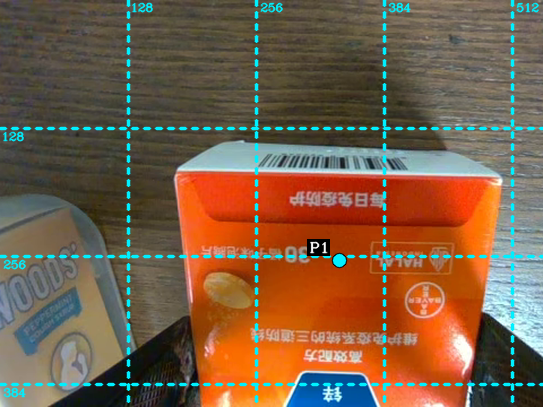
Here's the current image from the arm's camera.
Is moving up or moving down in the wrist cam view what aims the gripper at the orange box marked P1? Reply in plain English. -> In the wrist camera image, pointing straight at the orange box marked P1 requires the gripper to move up.
